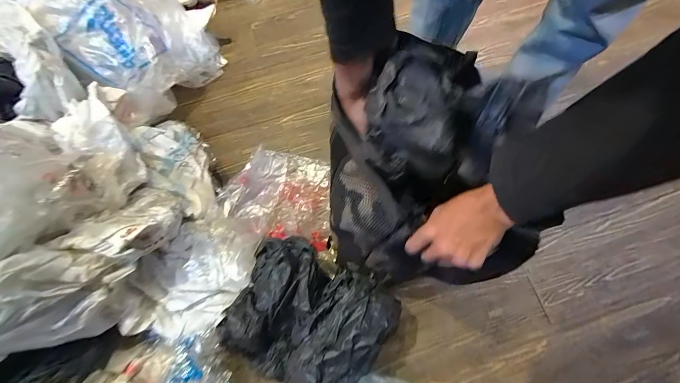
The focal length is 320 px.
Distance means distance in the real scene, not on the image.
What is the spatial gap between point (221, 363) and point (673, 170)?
0.730 m

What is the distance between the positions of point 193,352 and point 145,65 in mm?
684

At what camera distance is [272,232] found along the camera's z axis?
78.4 cm

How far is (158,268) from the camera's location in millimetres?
677

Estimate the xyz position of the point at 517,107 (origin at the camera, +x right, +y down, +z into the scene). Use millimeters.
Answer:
(241, -114, 429)

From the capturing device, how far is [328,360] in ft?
1.697

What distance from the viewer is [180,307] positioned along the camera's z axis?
65.7cm

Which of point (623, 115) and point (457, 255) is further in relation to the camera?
point (457, 255)

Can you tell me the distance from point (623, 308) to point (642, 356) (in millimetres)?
98

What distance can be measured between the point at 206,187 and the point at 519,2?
118.8 centimetres

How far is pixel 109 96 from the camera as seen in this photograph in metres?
0.727

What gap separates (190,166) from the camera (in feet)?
2.408

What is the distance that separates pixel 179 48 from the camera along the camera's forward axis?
2.833 feet

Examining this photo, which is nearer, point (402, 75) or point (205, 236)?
point (402, 75)

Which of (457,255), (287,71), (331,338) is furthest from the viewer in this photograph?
(287,71)

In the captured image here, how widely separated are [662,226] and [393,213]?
2.714 feet

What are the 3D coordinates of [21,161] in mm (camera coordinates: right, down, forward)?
(-661, -62, 655)

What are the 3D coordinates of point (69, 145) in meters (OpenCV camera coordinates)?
(-0.578, -0.098, 0.674)

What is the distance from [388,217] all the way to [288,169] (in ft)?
1.552

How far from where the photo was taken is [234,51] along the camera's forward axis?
98.9 centimetres

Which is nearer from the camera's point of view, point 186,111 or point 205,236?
point 205,236

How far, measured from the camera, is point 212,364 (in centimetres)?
63.1

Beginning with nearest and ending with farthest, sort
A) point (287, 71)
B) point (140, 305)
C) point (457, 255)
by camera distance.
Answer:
point (457, 255)
point (140, 305)
point (287, 71)
